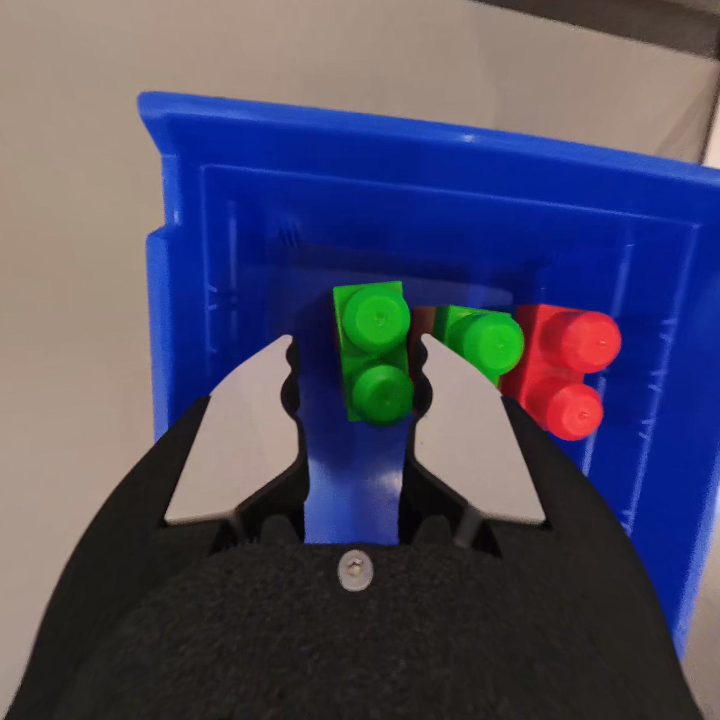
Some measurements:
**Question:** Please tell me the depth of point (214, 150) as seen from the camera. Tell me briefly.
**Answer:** The range from the camera to point (214, 150) is 0.095 m.

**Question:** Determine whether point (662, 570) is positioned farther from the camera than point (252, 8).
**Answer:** no

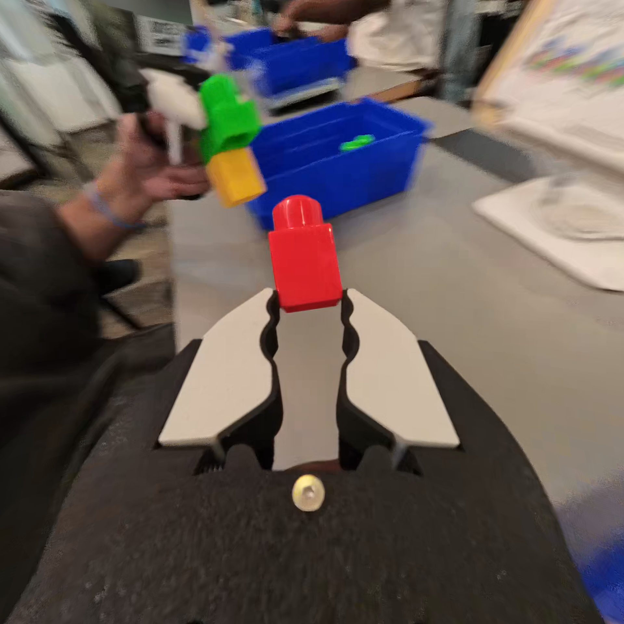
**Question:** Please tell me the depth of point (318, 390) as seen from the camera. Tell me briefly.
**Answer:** The range from the camera to point (318, 390) is 0.276 m.

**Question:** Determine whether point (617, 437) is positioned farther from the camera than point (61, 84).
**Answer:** no

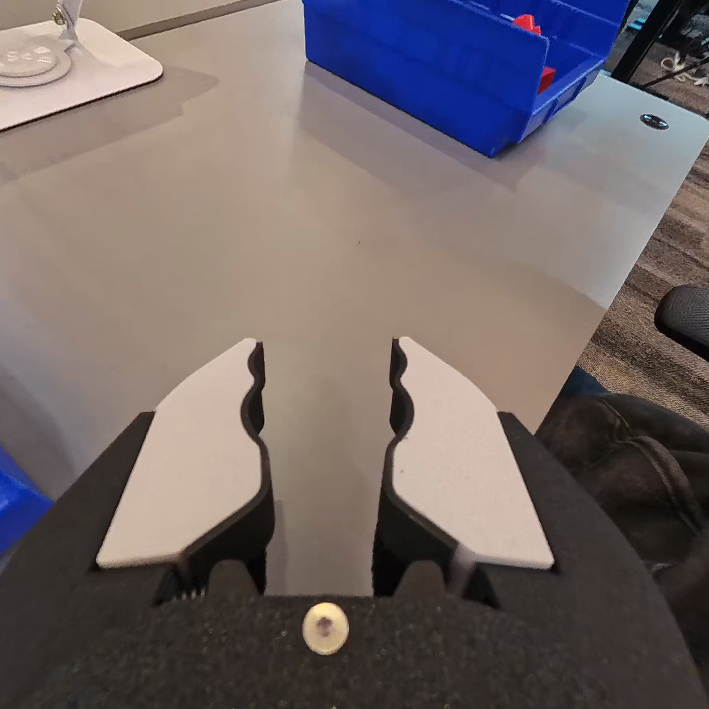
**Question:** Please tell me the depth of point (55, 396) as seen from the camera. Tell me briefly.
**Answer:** The range from the camera to point (55, 396) is 0.201 m.

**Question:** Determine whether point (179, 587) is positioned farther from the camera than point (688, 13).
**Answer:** no

